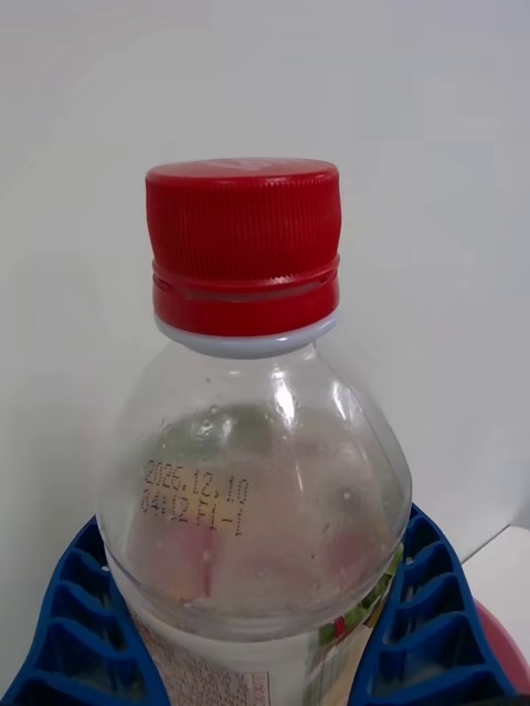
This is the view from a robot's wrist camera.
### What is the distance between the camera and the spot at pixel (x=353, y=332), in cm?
Approximately 30.0 cm.

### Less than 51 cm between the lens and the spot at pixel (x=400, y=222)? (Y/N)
Y

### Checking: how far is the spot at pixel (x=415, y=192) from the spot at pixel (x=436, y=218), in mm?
Somewhere around 31 mm.

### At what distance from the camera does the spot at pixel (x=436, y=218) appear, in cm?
Close to 31.2 cm.

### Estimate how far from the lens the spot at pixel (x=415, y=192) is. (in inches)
Roughly 11.6 in.

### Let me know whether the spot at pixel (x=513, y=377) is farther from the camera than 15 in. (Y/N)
Y

